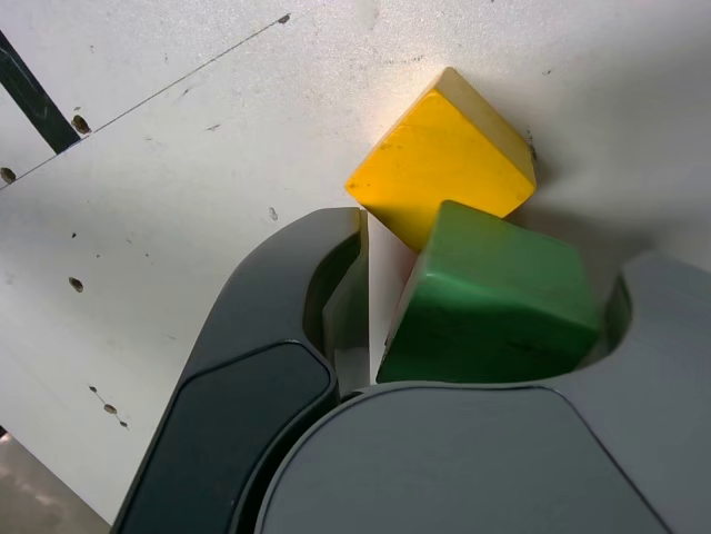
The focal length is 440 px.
Find which of the surface at (238, 29) and the surface at (93, 339) lies farther from the camera.
The surface at (93, 339)

Which sits in front relative to the camera, the surface at (233, 288) or the surface at (671, 65)?
The surface at (233, 288)

Which is nearer in depth, the surface at (618, 227) or the surface at (53, 279)?
The surface at (618, 227)

Report the depth value at the surface at (331, 165).
0.167 m

